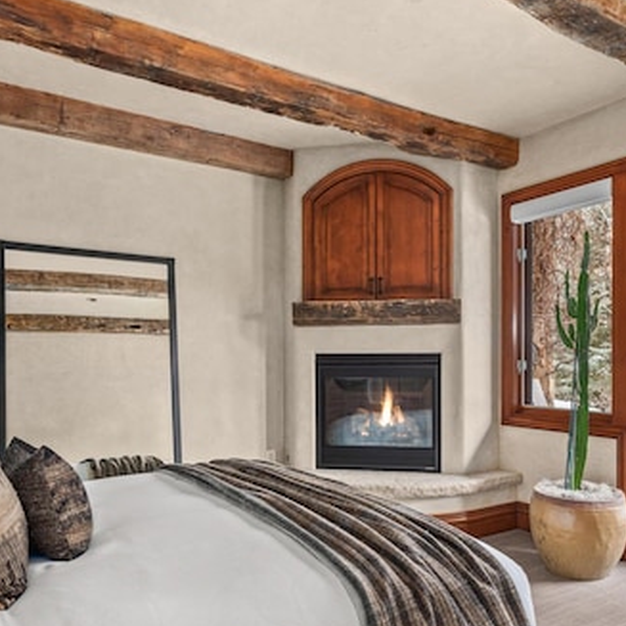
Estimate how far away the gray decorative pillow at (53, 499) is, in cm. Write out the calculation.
Edges: (19, 438), (58, 561)
Real size ≈ 33.3 cm
Size in the image = √((58 − 19)² + (561 − 438)²) = 129 px
Focal length ≈ 640 px
Depth = focal length × real size ÷ size in the image = 640 × 33.3 ÷ 129 = 165.2 cm
